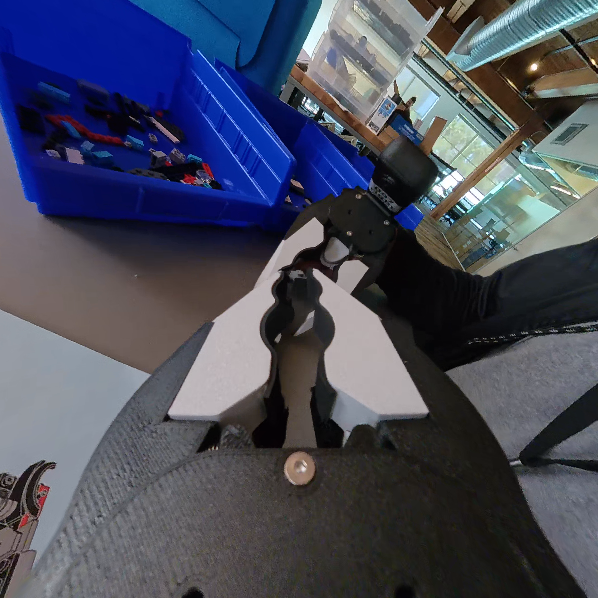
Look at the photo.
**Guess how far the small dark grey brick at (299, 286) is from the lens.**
Around 29.6 centimeters.

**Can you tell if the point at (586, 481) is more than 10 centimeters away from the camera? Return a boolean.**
True

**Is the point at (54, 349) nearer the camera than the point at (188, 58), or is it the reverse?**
The point at (54, 349).

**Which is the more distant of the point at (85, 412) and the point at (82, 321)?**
The point at (82, 321).

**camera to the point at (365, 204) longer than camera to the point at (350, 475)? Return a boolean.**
True

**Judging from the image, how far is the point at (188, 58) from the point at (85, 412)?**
Around 46.3 centimeters.

